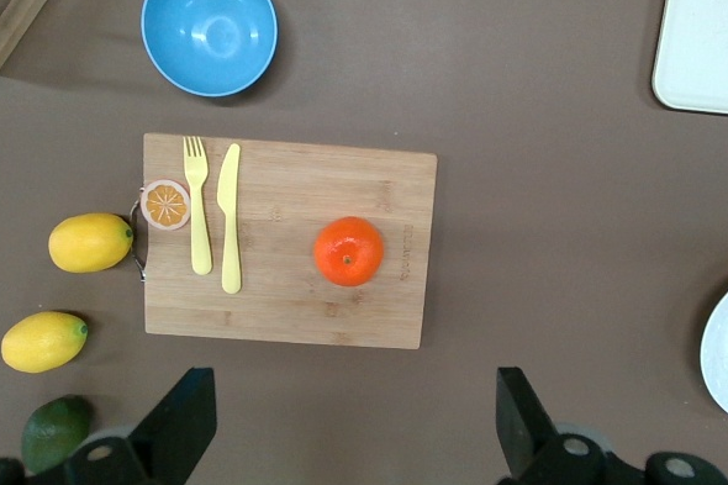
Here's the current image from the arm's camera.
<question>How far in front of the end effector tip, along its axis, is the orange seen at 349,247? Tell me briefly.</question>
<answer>To be level with the orange seen at 349,247, the gripper must still advance 33.5 cm.</answer>
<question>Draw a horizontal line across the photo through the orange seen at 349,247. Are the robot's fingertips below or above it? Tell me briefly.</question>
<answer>The robot's fingertips appear below the orange seen at 349,247 in the photo.</answer>
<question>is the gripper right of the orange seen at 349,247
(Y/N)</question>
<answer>Y</answer>
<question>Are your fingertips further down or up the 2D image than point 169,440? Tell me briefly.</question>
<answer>The fingertips are further up in the 2D image.</answer>
